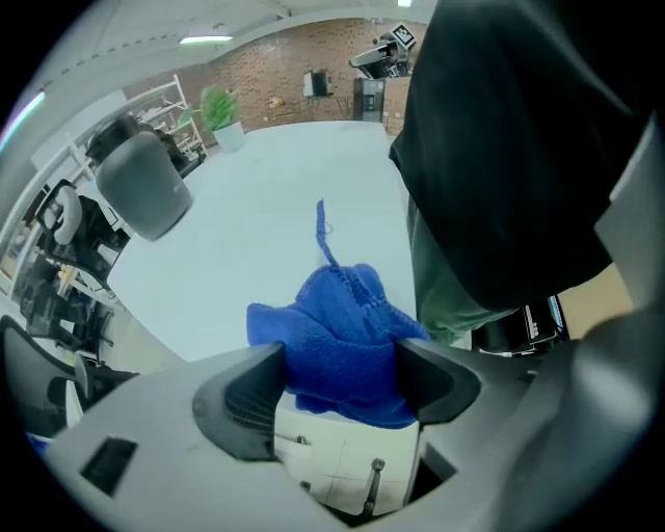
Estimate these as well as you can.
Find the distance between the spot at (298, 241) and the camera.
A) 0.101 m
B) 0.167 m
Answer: B) 0.167 m
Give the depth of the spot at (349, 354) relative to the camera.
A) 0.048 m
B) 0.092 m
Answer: B) 0.092 m
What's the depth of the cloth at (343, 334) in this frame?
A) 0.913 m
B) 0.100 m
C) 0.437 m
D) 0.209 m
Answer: B) 0.100 m
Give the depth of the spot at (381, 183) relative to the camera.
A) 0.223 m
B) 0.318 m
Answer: A) 0.223 m
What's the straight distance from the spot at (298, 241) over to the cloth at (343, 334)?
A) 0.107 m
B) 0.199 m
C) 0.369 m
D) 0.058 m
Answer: A) 0.107 m
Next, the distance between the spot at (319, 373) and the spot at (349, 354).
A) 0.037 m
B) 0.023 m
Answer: B) 0.023 m
